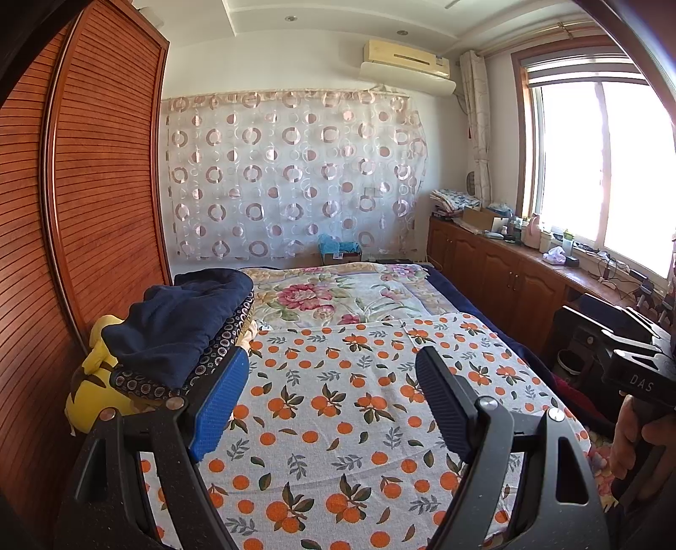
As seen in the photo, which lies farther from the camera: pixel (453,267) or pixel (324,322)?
pixel (453,267)
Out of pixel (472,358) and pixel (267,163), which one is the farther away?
pixel (267,163)
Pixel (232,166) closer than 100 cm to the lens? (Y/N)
N
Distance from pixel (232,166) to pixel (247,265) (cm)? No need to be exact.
85
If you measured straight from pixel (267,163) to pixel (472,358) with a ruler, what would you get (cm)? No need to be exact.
199
